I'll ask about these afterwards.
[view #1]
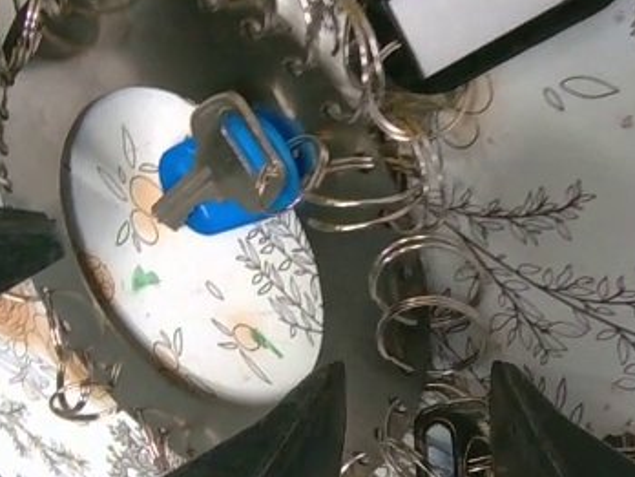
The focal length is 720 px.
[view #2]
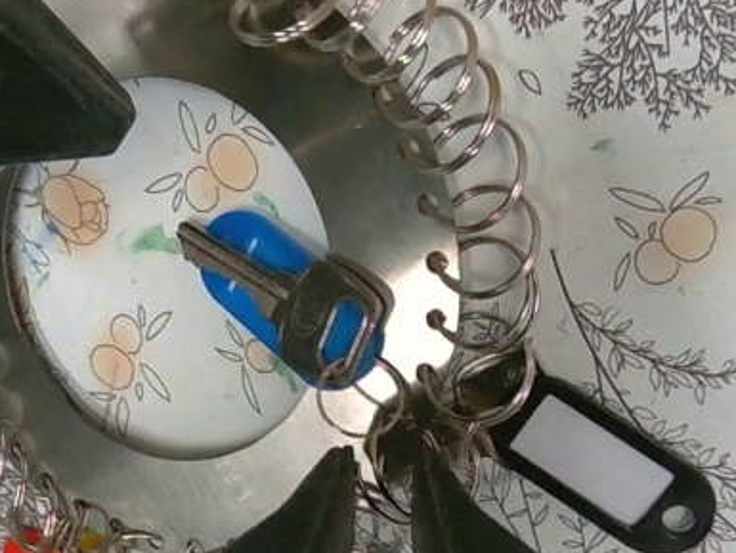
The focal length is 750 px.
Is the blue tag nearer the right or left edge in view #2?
left
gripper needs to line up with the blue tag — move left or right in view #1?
left
